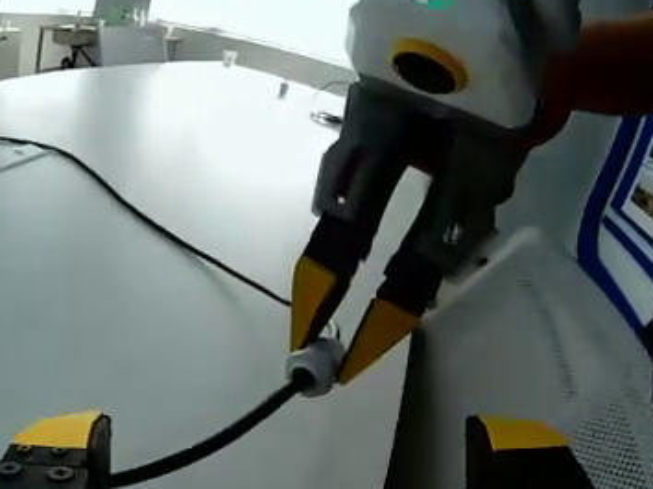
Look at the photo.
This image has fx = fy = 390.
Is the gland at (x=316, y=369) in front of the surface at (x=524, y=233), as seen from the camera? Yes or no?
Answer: yes
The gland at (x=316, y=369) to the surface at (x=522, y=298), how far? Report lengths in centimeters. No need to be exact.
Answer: 24 centimeters
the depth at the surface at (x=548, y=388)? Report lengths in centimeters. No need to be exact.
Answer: 24 centimeters
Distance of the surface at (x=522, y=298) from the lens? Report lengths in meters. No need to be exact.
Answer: 0.32 meters
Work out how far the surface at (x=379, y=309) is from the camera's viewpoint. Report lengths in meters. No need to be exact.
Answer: 0.17 meters
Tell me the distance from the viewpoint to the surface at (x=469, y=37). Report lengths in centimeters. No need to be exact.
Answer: 10 centimeters
